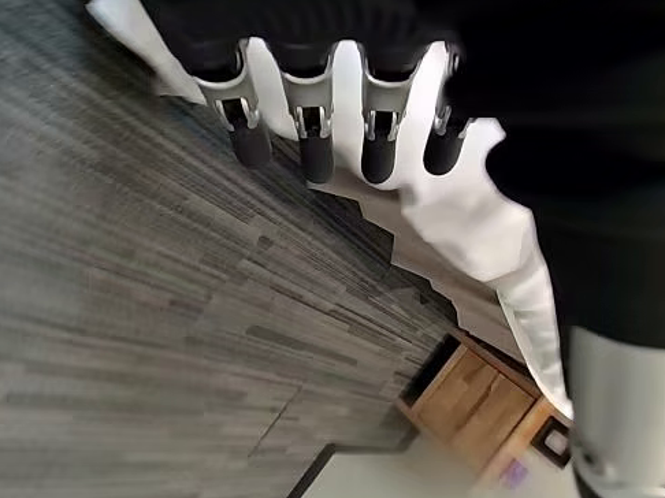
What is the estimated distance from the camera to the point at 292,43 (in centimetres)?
10.3

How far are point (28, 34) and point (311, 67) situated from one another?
20.33 inches

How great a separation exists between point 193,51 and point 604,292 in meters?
0.103

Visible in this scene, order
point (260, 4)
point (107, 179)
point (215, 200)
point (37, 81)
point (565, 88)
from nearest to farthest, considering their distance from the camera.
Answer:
point (565, 88), point (260, 4), point (37, 81), point (107, 179), point (215, 200)

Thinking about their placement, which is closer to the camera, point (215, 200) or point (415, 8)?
point (415, 8)

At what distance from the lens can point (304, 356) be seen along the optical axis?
41.96 inches

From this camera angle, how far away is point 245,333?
91.7 centimetres

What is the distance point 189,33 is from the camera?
3.70 inches

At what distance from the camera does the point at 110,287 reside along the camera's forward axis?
0.689m

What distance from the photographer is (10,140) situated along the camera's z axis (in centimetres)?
51.9

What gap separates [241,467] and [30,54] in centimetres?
102.5

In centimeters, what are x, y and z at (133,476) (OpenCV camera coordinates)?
(-42.6, 48.9, 93.2)

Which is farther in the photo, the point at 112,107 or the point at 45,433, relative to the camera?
the point at 45,433

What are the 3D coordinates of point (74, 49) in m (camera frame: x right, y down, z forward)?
(-0.300, -0.233, 0.512)

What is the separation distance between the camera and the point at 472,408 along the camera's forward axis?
1.341 m

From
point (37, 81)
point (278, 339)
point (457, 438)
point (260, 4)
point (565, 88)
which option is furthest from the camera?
point (457, 438)

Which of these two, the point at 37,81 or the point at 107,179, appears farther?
the point at 107,179

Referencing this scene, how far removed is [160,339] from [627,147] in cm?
84.0

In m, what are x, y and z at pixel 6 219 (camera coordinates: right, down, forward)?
(-0.412, -0.037, 0.556)

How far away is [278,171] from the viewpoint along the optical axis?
0.768 metres

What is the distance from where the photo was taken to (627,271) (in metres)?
0.075

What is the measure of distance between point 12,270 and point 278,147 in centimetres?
42.1

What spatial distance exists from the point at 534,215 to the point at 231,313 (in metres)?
0.831
